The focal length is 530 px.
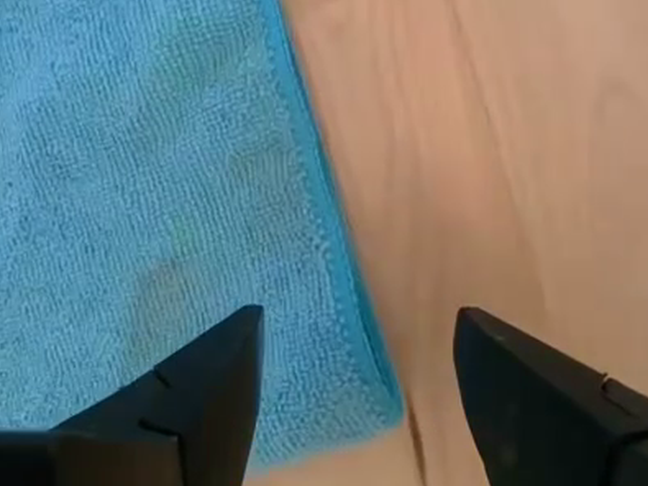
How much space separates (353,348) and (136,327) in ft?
0.205

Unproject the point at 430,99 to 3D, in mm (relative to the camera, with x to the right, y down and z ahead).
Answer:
(28, -38, 142)

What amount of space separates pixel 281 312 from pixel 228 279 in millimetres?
17

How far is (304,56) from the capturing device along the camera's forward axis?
0.147m

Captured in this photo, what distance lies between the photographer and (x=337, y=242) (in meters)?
0.142

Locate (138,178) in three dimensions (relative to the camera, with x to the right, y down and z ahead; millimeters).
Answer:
(-53, -19, 150)

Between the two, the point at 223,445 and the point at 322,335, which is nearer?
the point at 223,445

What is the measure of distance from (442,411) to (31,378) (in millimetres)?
120

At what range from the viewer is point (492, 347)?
0.086 m

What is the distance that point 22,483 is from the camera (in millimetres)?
35

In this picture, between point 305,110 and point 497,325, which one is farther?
point 305,110

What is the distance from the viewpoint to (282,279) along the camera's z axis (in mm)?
143

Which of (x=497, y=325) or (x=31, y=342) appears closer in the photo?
(x=497, y=325)

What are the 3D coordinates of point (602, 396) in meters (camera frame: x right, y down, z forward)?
(0.036, 0.020, 0.069)

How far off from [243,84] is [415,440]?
108mm

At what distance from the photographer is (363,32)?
145mm

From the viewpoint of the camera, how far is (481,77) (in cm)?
14.0

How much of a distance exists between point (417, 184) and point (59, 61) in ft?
0.359

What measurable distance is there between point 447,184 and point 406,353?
4.7 cm

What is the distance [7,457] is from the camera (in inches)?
1.35

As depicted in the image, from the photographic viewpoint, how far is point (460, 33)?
0.141 meters
